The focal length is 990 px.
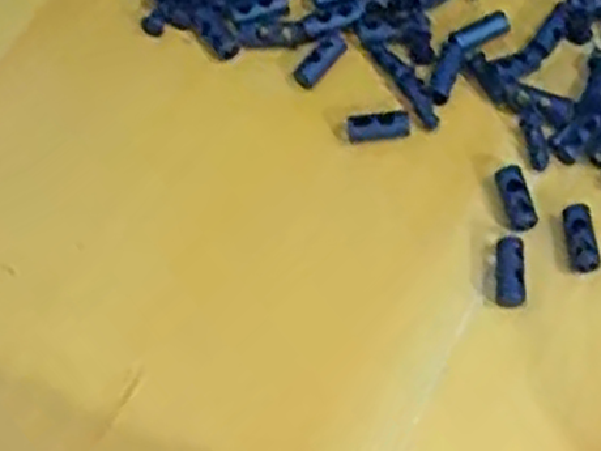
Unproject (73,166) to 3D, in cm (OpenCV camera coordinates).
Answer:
(-6.5, -1.7, 29.0)

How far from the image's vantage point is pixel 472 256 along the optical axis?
0.265 meters

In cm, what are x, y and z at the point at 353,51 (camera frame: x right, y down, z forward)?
(1.6, -5.3, 29.9)

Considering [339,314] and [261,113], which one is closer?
[339,314]

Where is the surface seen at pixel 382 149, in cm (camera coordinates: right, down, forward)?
(2.4, -2.2, 28.4)

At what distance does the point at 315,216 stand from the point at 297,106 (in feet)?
0.126

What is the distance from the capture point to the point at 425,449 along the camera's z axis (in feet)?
0.790

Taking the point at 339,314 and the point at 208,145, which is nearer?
the point at 339,314

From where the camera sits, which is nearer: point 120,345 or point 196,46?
point 120,345

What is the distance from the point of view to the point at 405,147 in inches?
11.13

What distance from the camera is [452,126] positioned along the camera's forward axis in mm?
284

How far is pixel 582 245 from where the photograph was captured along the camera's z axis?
25.7cm

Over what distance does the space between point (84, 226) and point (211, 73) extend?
62 millimetres

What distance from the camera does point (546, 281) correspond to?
0.844 feet

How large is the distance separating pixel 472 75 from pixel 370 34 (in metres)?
0.034

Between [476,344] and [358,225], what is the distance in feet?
0.157

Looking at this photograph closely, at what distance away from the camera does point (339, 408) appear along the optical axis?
25.0 centimetres

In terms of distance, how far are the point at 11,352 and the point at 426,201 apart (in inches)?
4.69

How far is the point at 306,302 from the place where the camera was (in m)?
0.263

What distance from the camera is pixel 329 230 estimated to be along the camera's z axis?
0.274 metres

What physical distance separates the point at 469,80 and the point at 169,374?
12.1cm
